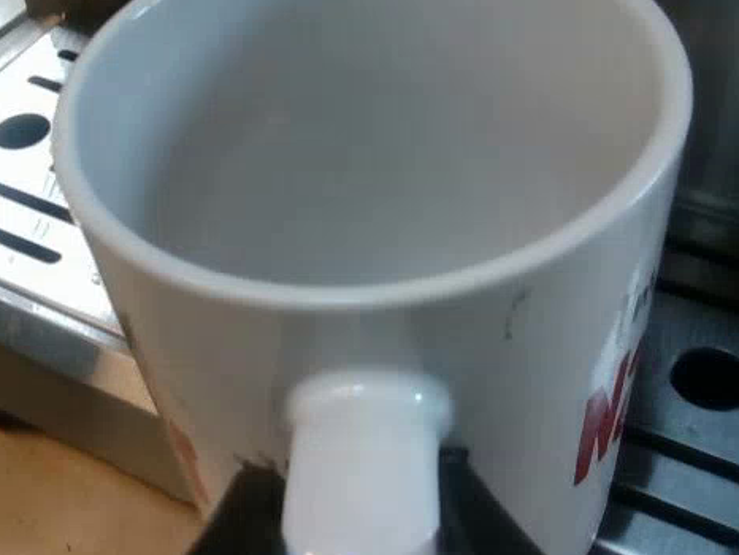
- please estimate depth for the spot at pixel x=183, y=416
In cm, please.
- about 13.1 cm
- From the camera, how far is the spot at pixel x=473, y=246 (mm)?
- about 176 mm
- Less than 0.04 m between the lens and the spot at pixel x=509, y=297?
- no
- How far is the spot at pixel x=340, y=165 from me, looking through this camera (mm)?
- about 175 mm
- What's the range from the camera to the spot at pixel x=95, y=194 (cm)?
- about 12.1 cm
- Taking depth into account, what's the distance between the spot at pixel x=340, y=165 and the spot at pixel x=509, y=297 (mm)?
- about 77 mm
